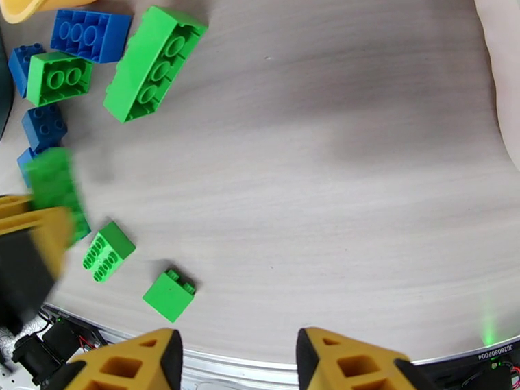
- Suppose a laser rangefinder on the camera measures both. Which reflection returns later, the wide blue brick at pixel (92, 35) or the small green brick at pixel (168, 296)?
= the small green brick
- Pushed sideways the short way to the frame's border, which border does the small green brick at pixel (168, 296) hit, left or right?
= left
